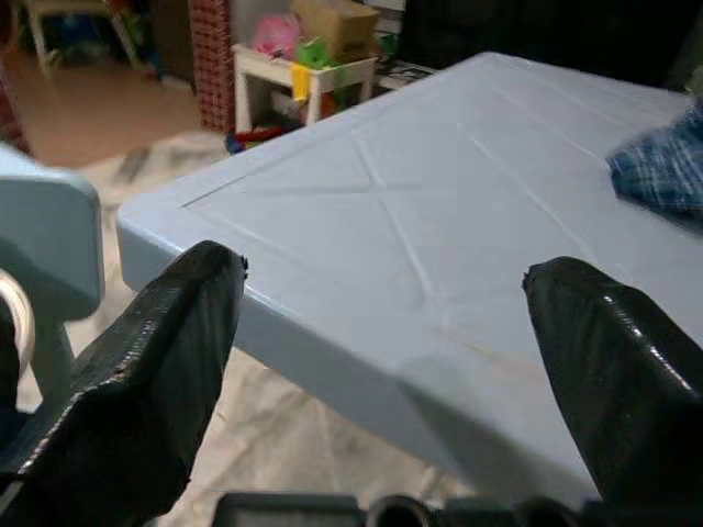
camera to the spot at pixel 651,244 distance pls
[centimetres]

29.0

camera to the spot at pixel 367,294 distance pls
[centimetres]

21.0

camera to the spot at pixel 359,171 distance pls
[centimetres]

31.3

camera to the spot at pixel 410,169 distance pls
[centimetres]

33.1

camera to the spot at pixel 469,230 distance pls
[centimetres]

27.3

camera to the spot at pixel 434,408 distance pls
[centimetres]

17.2

